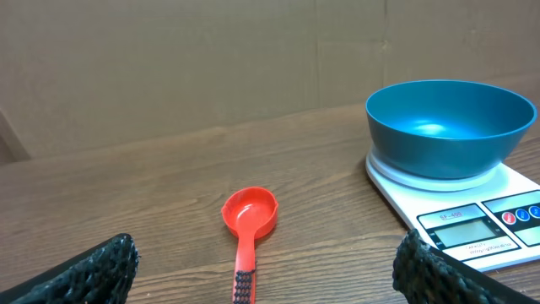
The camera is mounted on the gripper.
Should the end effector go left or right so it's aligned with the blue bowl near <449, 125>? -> right
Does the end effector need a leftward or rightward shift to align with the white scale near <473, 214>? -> right
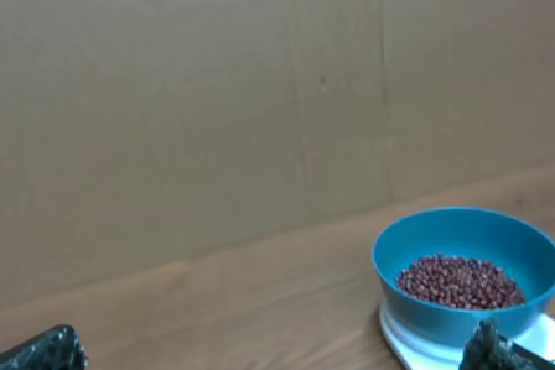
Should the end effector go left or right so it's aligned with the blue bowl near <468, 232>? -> right
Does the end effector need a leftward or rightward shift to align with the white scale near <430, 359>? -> right
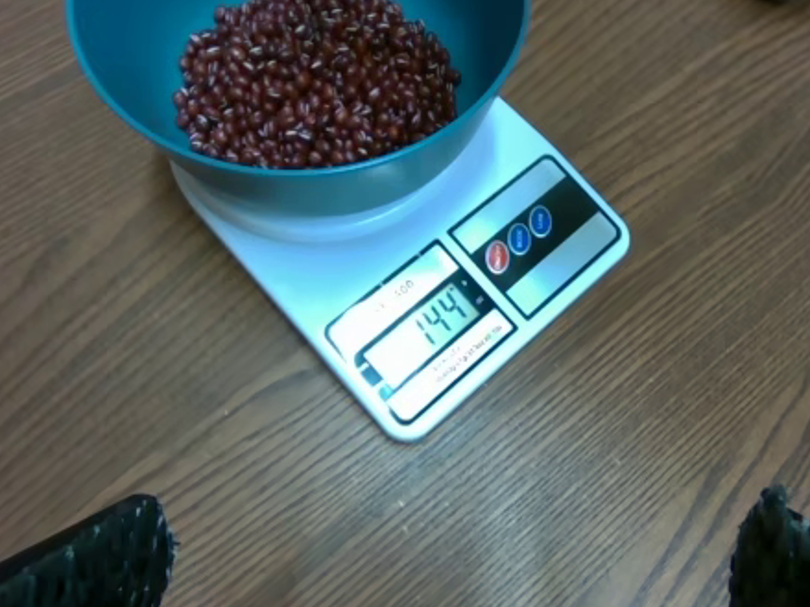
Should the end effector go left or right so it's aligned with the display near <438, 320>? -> left
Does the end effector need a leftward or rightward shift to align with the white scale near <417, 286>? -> left
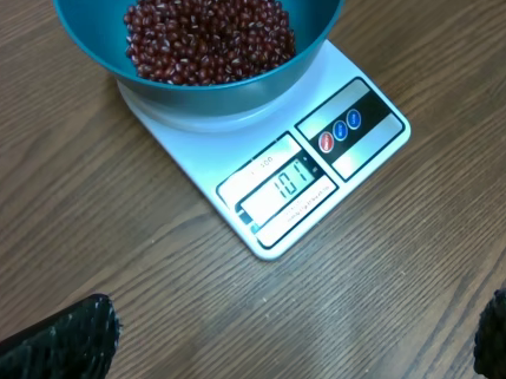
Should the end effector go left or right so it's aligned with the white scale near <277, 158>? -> left
